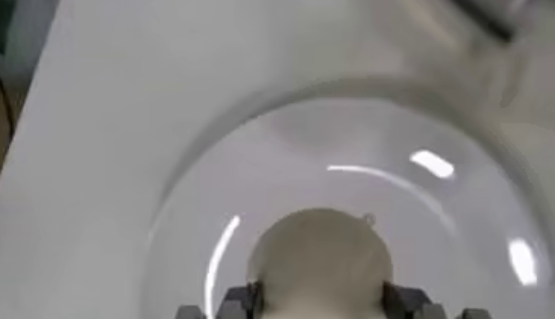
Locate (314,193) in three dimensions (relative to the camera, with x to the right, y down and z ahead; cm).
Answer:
(2.9, 2.7, 38.2)

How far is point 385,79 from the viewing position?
387 millimetres

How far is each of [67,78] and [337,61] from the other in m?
0.210

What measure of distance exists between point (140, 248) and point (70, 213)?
61 mm

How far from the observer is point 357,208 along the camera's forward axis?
383 millimetres

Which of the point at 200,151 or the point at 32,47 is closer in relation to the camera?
the point at 200,151

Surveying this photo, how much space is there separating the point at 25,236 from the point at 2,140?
2.536ft

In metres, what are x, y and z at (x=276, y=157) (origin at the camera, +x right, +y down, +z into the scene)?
(0.000, -0.001, 0.377)

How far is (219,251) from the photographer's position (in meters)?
0.384

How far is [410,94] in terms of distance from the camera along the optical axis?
0.387 m

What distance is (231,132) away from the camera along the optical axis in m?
0.370

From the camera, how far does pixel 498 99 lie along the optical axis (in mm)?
385

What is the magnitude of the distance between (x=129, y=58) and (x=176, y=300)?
0.623ft

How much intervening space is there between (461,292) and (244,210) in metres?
0.183

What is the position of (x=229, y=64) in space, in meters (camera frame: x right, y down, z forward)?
(-0.037, -0.073, 0.391)

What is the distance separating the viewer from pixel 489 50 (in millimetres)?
385

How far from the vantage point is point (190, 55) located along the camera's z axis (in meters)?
0.392

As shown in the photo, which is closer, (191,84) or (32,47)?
(191,84)

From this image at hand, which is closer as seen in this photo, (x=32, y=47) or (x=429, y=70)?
(x=429, y=70)

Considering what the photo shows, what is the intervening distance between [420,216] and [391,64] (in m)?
0.120

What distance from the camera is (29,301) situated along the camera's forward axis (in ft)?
1.300
